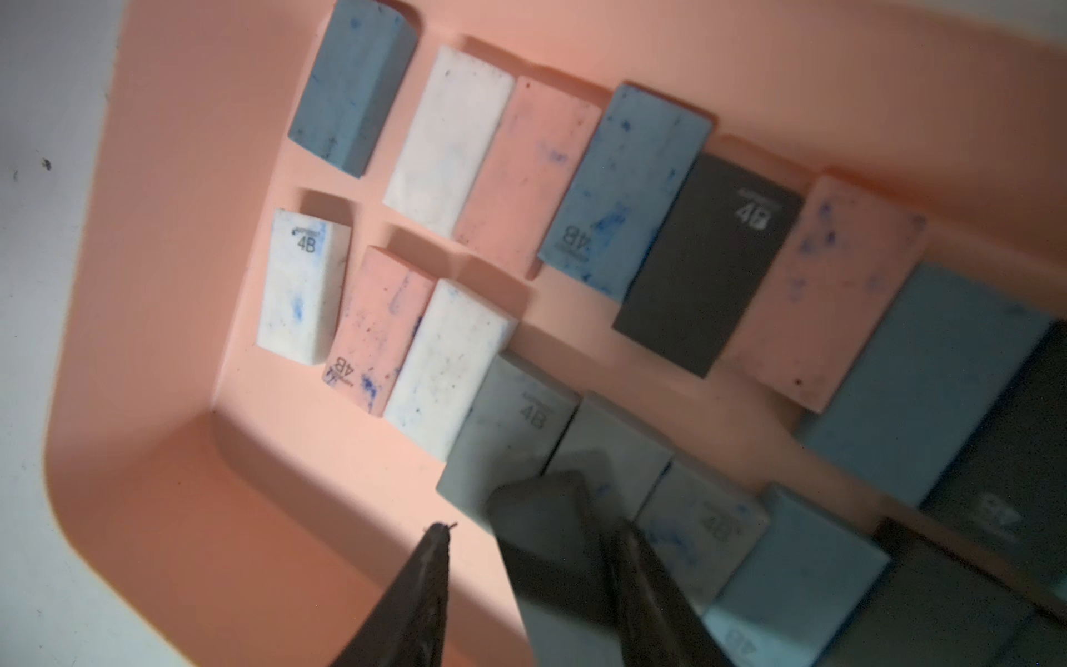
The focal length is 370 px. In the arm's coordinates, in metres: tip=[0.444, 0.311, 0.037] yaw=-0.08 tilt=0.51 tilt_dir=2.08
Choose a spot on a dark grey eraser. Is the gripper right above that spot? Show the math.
Dark grey eraser: pixel (548, 543)
Spot straight below the gripper: (532, 544)
Error right in the picture ≈ 0.005 m
Error up in the picture ≈ 0.003 m
Picture right, in the arm's axes = (cos(yaw), sin(yaw)) = (cos(-0.08), sin(-0.08)) = (0.997, -0.080)
Picture up, in the arm's axes = (-sin(yaw), cos(yaw)) = (0.080, 0.997)
Move = error right * picture right + error up * picture up = 0.005 * (0.997, -0.080) + 0.003 * (0.080, 0.997) = (0.005, 0.003) m
New position = tip + move = (0.444, 0.311) + (0.005, 0.003) = (0.449, 0.314) m
Length of the move = sqrt(0.005^2 + 0.003^2) = 0.006 m
Lined up (within 0.02 m)? 0.006 < 0.02, so yes
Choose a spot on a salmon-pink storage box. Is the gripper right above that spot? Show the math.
Salmon-pink storage box: pixel (145, 462)
Spot straight below the gripper: (532, 544)
Error right in the picture ≈ -0.139 m
Error up in the picture ≈ 0.006 m
Picture right, in the arm's axes = (cos(yaw), sin(yaw)) = (cos(-0.08), sin(-0.08)) = (0.997, -0.080)
Picture up, in the arm's axes = (-sin(yaw), cos(yaw)) = (0.080, 0.997)
Move = error right * picture right + error up * picture up = -0.139 * (0.997, -0.080) + 0.006 * (0.080, 0.997) = (-0.138, 0.017) m
New position = tip + move = (0.444, 0.311) + (-0.138, 0.017) = (0.306, 0.328) m
Length of the move = sqrt((-0.138)^2 + 0.017^2) = 0.139 m
Lined up (within 0.02 m)? 0.139 >= 0.02, so no
